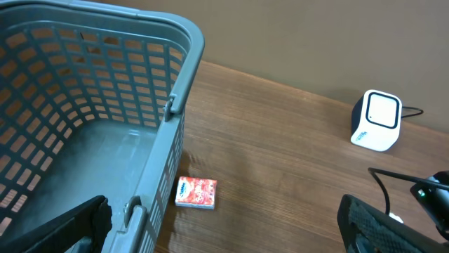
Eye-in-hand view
**Would the small red box make it through a 98 mm-wide passage? (yes/no)**
Yes

**Distance, the grey plastic lattice basket at x=100, y=60 to the small red box at x=195, y=192? Tell me briefly.**
That's roughly 285 mm.

